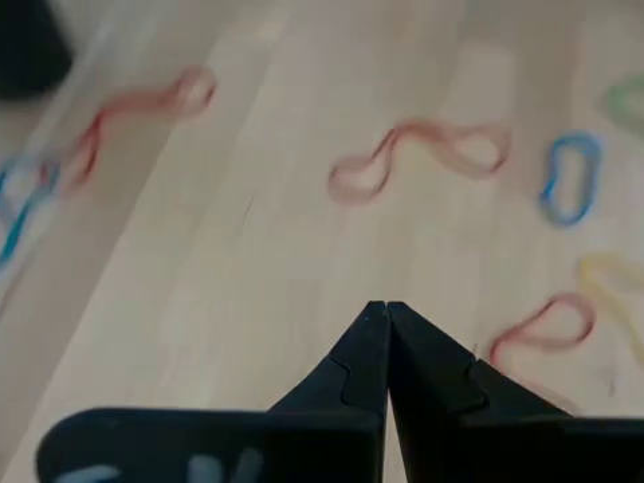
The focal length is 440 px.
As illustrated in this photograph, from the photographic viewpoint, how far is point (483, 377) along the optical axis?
6.6 cm

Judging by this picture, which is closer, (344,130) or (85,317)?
(85,317)

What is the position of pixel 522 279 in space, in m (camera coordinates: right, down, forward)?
(0.133, 0.025, 0.283)

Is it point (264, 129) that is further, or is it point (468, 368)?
point (264, 129)

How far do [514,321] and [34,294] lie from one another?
11.96 inches

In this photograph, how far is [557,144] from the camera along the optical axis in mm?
319

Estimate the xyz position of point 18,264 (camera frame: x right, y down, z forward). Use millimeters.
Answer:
(-194, 15, 280)

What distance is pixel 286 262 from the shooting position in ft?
0.932

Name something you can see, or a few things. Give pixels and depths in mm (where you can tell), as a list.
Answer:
- twisted red rubber band (417,129)
- bench (222,256): 285 mm

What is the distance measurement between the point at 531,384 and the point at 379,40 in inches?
10.89

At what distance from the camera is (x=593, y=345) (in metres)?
0.269

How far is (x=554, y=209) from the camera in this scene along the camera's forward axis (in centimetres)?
30.1

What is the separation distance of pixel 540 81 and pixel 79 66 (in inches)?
14.05

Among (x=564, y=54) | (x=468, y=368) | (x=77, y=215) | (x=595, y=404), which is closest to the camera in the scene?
(x=468, y=368)

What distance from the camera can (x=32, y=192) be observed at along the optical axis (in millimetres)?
297

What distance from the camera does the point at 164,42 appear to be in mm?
343

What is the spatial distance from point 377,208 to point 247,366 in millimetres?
134

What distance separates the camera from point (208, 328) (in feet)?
0.882
